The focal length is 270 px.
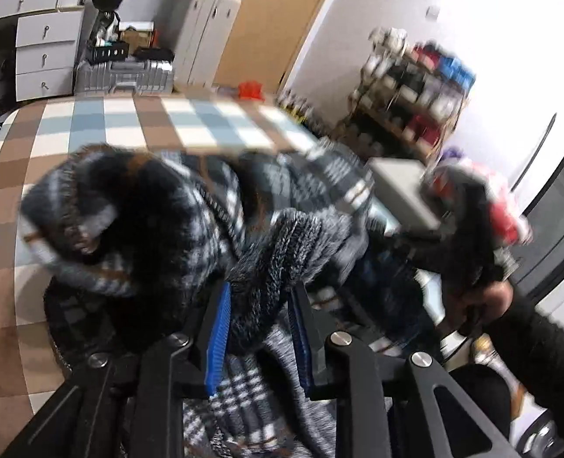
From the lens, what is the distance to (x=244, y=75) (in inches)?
70.89

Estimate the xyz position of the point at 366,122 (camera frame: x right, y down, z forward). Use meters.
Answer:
(0.512, -0.626, 1.451)

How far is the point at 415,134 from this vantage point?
1.232m

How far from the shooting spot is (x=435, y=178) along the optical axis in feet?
1.781

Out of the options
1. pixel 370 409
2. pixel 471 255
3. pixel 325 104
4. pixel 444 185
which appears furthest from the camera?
pixel 325 104

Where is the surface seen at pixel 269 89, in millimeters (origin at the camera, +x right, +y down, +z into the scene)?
(-87, -1169, 2031)

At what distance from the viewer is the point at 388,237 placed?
0.266 metres

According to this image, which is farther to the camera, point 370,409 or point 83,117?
point 83,117

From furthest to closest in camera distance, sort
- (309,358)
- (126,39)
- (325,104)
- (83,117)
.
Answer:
1. (325,104)
2. (126,39)
3. (83,117)
4. (309,358)

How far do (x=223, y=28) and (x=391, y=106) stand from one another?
3.227ft

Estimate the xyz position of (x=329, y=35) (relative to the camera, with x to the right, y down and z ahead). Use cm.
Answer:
(41.7, -153.6, 171.2)

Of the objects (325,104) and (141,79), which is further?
(325,104)

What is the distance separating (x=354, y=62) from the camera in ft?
5.324

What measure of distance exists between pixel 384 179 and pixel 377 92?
1122 mm

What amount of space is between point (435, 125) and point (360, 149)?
0.480 m

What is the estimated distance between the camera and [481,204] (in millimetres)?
196

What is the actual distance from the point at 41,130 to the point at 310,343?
0.438 meters

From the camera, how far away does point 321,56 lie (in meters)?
1.806

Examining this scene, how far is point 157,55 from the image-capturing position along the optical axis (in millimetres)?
872

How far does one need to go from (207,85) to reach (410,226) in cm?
128.1

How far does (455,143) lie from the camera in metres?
1.293

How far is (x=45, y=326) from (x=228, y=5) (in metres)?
1.428

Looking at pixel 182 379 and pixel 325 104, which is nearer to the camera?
pixel 182 379
